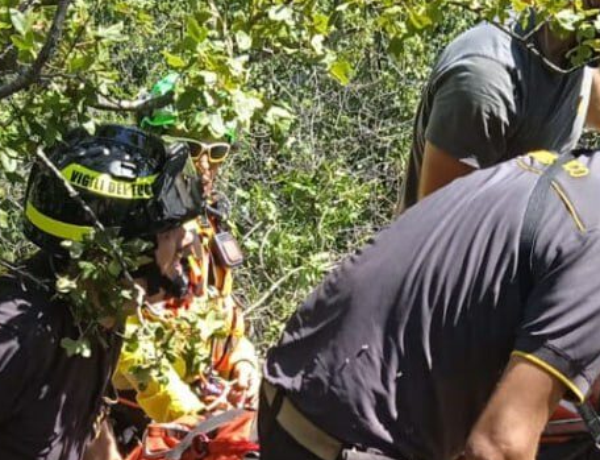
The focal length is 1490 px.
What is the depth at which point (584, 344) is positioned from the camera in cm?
276

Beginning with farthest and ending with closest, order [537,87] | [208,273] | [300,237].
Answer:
[300,237] > [208,273] > [537,87]

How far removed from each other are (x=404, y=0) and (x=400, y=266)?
553 mm

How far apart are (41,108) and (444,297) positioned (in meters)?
0.90

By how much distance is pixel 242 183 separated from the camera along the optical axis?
8140 millimetres

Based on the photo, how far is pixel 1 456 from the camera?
3.41 meters

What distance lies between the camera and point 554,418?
13.0 feet

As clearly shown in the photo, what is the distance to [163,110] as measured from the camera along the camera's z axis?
3048 millimetres

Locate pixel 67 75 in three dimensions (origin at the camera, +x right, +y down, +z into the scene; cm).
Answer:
(-46, -30, 292)

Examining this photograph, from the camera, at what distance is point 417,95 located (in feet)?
30.0

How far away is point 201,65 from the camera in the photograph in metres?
2.83

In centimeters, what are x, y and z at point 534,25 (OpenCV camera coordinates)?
(58, -50, 368)

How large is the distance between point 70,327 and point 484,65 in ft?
4.80

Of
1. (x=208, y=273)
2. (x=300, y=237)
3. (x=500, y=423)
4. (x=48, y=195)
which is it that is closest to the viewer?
(x=500, y=423)

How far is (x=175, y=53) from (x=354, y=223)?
5527 mm

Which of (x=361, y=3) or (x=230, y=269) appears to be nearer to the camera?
(x=361, y=3)

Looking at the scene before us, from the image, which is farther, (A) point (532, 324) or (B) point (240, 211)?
(B) point (240, 211)

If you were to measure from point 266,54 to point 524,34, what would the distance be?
109 cm

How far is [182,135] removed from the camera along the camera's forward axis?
2995 millimetres

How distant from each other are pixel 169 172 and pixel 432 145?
108cm

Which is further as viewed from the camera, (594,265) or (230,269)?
(230,269)

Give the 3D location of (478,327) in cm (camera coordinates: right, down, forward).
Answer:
(35, 19, 293)

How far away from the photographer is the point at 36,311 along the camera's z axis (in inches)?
129
